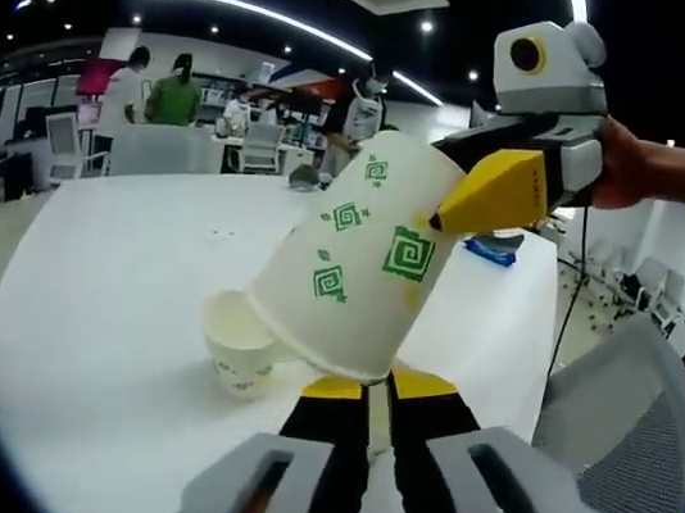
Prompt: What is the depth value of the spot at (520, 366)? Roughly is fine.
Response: Roughly 32 cm

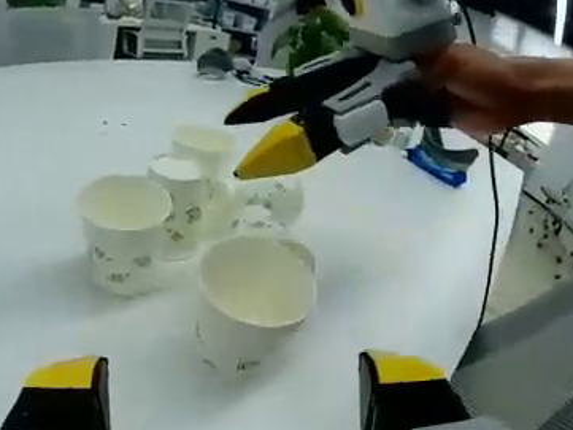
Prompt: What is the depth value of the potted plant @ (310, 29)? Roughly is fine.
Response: Roughly 76 cm

